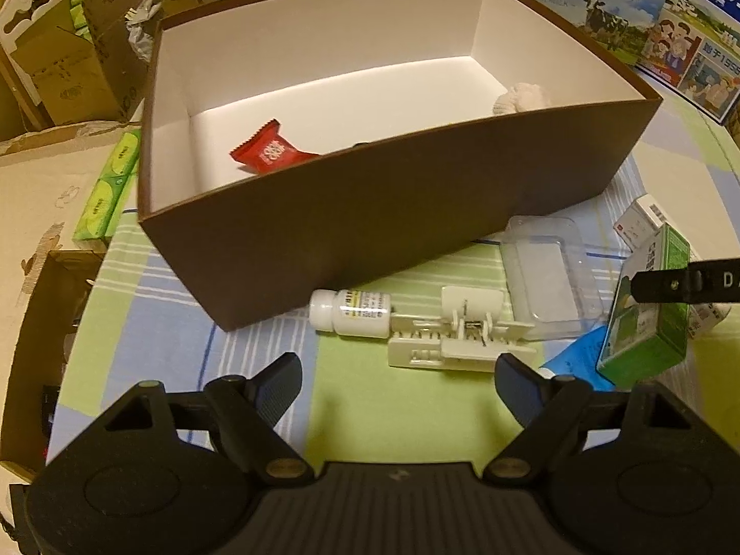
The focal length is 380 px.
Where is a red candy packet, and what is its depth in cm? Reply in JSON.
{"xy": [265, 153], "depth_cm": 27.3}
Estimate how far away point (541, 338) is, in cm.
24.4
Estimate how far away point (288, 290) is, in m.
0.217
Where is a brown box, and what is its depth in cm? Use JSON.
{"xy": [402, 65], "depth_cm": 39.3}
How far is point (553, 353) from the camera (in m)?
0.239
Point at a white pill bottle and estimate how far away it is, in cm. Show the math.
Pixel: (345, 312)
Opposite edges: (309, 309), (390, 316)
Apparent size = √((390 - 309)² + (316 - 309)²) = 81 px
Physical size ≈ 4.8 cm
Depth = focal length · physical size / apparent size = 380 · 4.8 / 81 = 22.5 cm
